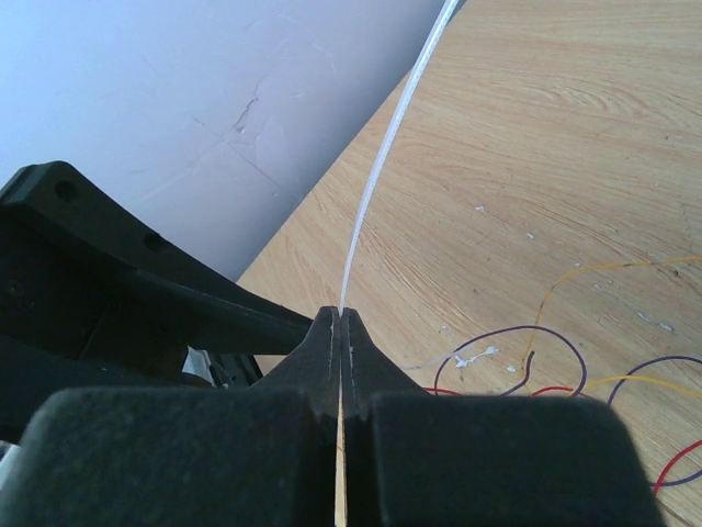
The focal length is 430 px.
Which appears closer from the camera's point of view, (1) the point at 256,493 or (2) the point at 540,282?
(1) the point at 256,493

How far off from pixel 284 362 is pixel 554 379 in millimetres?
291

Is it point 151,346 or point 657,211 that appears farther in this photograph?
point 657,211

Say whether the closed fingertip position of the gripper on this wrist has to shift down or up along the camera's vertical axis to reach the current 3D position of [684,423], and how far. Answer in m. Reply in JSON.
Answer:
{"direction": "down", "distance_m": 0.080}

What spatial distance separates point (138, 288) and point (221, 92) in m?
0.517

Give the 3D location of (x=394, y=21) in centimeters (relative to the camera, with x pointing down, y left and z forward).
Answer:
(-38.3, -6.4, 67.0)

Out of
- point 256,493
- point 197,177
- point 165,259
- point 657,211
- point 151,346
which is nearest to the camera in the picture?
point 256,493

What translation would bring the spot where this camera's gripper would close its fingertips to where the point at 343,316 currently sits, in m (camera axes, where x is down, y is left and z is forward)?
(-0.003, -0.003, -0.017)

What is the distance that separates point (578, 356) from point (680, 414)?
69 millimetres

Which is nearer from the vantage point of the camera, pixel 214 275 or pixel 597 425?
pixel 597 425

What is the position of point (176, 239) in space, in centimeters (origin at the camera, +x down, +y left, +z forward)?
(-4.0, 27.5, 66.6)

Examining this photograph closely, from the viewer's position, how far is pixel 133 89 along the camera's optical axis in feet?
1.787

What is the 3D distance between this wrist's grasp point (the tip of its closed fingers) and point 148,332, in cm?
8.8

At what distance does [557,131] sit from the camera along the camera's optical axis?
1.404ft

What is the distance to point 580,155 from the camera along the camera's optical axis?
0.398 metres

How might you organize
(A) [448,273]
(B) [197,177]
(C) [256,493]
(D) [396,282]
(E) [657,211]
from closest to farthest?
1. (C) [256,493]
2. (E) [657,211]
3. (A) [448,273]
4. (D) [396,282]
5. (B) [197,177]

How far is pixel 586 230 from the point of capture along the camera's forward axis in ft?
1.188

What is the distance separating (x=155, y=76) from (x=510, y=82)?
0.444 meters

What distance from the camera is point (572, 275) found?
13.87 inches

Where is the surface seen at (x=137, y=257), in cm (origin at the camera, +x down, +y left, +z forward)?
(-0.3, 7.8, 15.5)

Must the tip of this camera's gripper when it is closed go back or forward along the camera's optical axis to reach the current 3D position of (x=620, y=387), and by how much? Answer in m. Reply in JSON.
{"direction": "forward", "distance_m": 0.146}

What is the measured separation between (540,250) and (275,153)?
1.468 ft

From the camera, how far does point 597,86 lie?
422mm

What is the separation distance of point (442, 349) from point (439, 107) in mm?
333

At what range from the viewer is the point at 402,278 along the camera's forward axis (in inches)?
18.49

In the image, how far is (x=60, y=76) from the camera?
1.650 feet

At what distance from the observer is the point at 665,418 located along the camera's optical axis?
0.892ft
